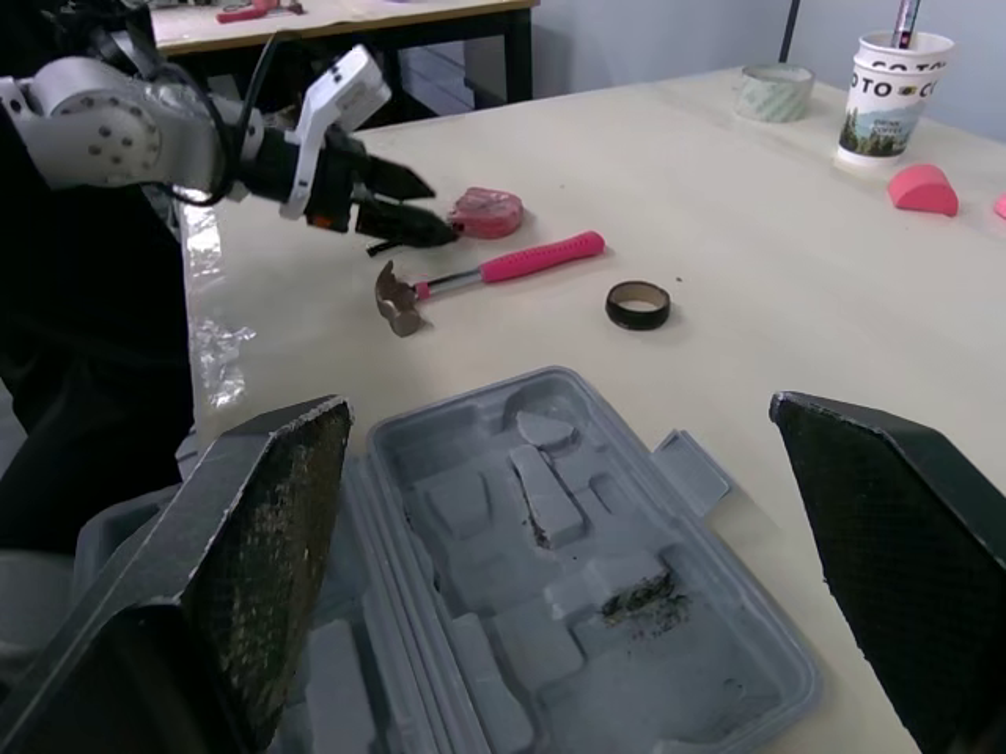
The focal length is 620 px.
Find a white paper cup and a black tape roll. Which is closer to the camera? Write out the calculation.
White paper cup: pixel (885, 106), depth ≈ 51.2 cm
Black tape roll: pixel (637, 291), depth ≈ 40.7 cm
Compare the depths: 40.7 < 51.2
Closer: black tape roll
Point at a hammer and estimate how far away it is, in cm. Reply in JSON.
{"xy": [396, 297], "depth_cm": 41.3}
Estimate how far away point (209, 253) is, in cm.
52.0
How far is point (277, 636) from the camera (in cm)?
6.9
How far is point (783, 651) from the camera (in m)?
0.219
